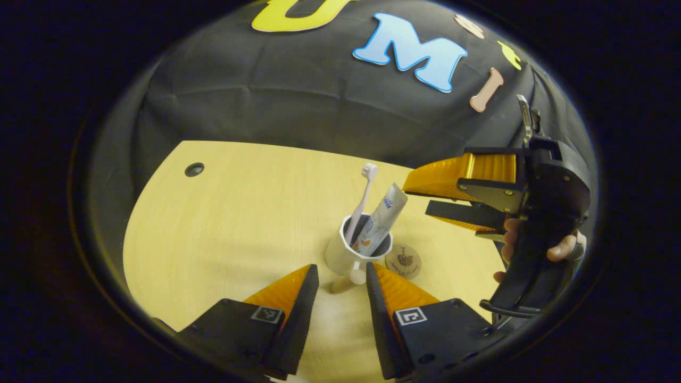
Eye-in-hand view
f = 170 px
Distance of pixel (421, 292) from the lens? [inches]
3.4 inches

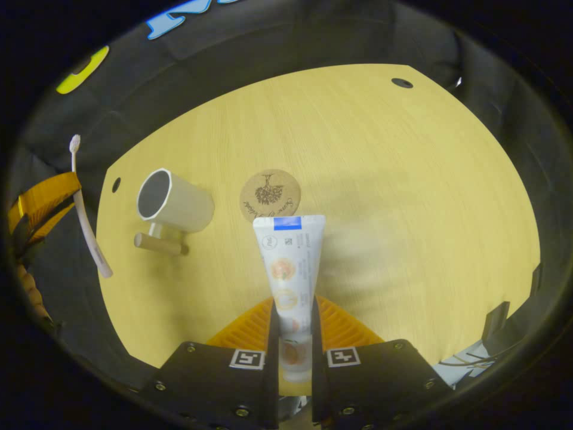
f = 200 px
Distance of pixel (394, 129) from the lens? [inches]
10.7 inches

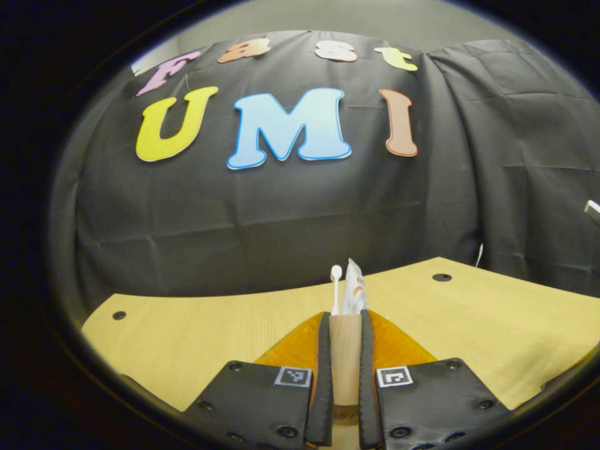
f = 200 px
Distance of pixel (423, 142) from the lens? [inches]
25.3 inches

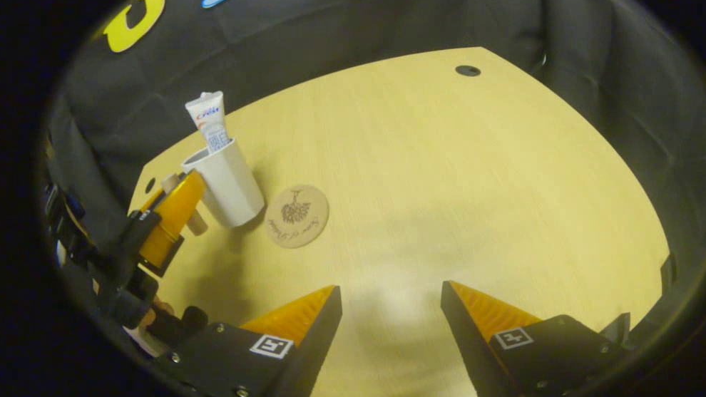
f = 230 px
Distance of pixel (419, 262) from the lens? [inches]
8.5 inches

